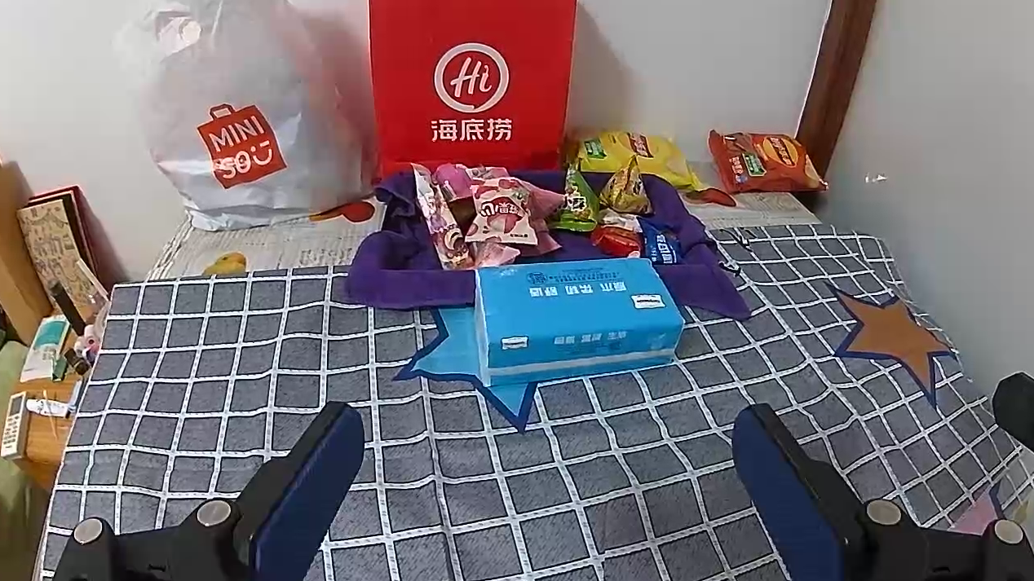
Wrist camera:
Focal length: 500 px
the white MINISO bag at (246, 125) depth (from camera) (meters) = 0.459
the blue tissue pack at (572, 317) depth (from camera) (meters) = 0.372
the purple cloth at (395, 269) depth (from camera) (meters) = 0.468
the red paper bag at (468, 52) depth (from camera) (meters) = 0.514
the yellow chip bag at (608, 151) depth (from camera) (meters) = 0.657
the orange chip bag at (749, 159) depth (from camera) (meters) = 0.707
